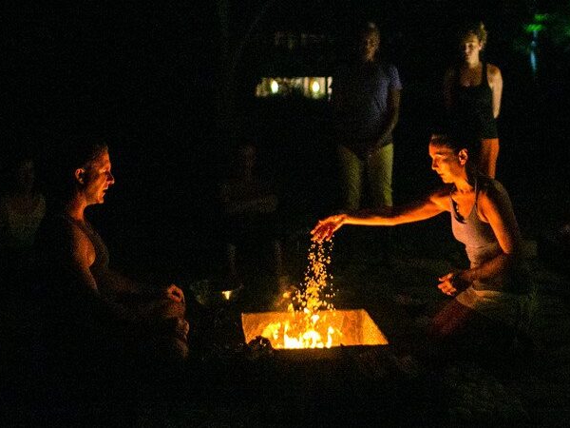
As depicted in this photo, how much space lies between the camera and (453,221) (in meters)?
4.55

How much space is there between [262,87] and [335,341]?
21.2m

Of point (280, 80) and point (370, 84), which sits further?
point (280, 80)

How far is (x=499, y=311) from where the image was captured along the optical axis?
4.23m

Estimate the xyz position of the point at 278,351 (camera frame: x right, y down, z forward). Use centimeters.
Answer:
(-4, 86, 405)

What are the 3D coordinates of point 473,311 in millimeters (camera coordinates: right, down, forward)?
(1266, 654, 4303)

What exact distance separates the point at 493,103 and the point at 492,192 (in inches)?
112

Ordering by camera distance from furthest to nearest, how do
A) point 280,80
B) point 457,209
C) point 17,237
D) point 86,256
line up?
1. point 280,80
2. point 17,237
3. point 457,209
4. point 86,256

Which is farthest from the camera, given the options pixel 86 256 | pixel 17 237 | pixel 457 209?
pixel 17 237

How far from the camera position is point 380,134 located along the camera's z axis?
22.2 feet

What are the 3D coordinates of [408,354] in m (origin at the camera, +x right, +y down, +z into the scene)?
(0.81, 0.92, 4.19)

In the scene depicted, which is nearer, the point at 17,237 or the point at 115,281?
the point at 115,281

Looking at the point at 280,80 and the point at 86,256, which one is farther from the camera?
the point at 280,80

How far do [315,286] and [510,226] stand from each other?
2.64 metres

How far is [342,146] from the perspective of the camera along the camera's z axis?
692 centimetres

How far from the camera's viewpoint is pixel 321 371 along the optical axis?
3.93m

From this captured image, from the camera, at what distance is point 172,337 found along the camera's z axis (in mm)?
3847

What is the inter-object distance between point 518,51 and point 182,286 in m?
24.7

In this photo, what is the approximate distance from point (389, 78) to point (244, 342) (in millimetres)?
3655

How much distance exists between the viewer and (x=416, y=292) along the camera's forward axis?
6.25 metres

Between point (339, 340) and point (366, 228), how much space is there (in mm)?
4197

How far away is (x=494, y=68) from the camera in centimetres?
664

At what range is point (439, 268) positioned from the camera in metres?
7.04
